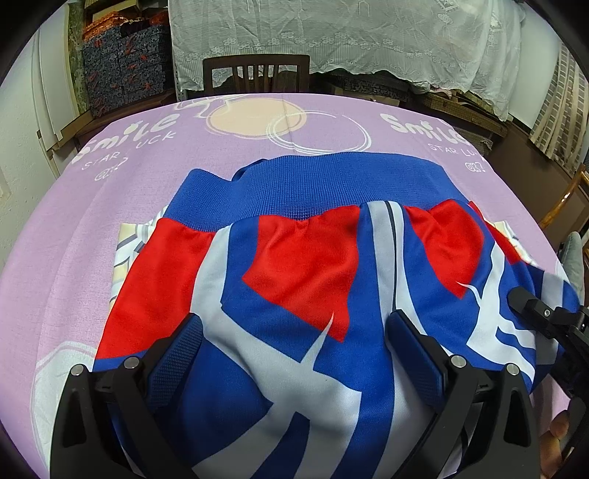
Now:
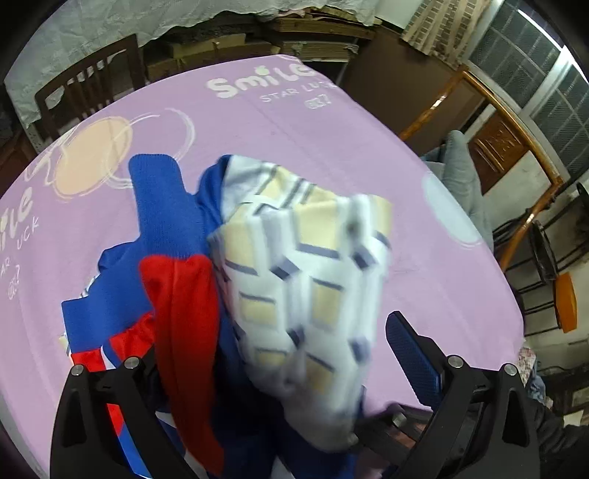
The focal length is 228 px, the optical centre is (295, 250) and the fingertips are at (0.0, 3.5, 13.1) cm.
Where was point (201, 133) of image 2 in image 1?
[379, 144]
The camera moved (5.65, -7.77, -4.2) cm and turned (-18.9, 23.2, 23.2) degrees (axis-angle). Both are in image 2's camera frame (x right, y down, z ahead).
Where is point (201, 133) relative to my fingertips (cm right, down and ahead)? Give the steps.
Match in image 1: (379, 144)
Lens distortion: large, but it mostly cancels out here
Corrected for the turn = (379, 144) rotated by (18.9, -23.2, -23.2) degrees = (217, 25)
Shift in y = 25 - 133 = -108 px
Pixels from centre = 25 - 250 = -225 px
Depth = (focal length · move down - pixels from centre · move ahead) / shift = (228 · (-7.77) - (-225) · (-4.2)) / (-108) = (-1771.56 - 945) / (-108) = -2716.56 / (-108) = 25.2 cm
Right of the camera ≈ -12.3 cm
Down from the camera ≈ -15.4 cm
Offset = (right, down, depth) - fingertips = (-12.3, -15.4, 25.2) - (0.0, 3.5, 13.1) = (-12.3, -18.9, 12.1) cm
Would closing now pinch that exact spot? no
